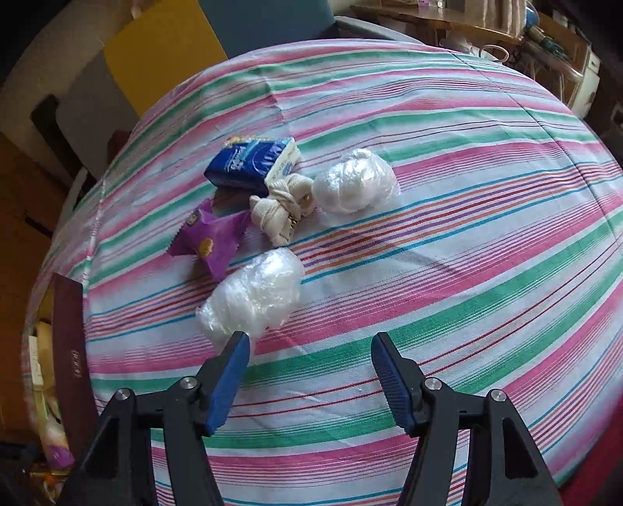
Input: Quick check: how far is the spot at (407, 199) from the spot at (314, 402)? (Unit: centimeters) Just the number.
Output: 15.4
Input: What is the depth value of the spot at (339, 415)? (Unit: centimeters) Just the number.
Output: 12.3
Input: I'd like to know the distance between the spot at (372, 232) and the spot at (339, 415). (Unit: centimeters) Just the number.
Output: 12.1
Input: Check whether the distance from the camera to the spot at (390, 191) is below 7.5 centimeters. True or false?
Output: false
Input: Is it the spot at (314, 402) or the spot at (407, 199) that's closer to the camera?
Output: spot at (314, 402)
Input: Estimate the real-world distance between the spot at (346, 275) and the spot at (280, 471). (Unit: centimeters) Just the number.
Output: 14.0
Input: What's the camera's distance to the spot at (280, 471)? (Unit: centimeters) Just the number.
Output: 11.4
